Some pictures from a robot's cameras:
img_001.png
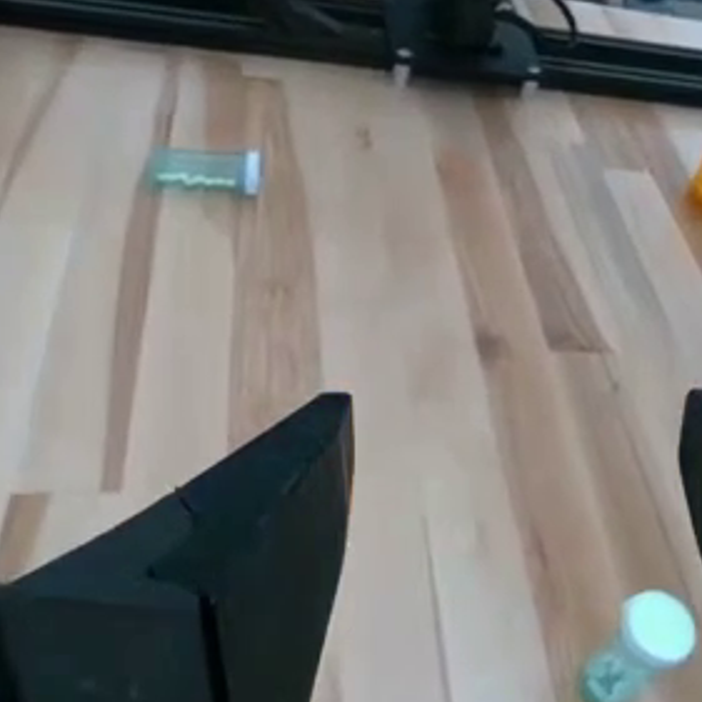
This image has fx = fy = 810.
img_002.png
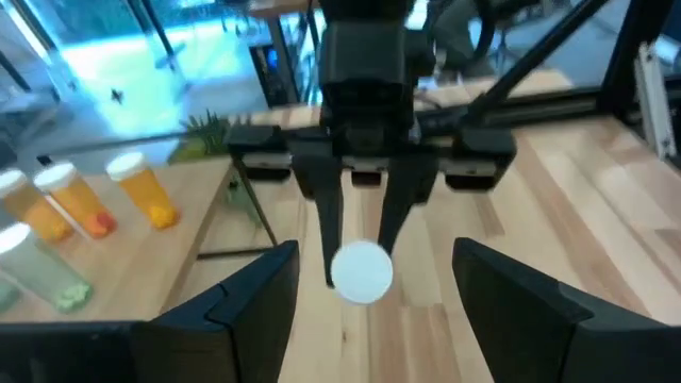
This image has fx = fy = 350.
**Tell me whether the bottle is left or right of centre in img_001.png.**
left

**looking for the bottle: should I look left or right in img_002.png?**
left

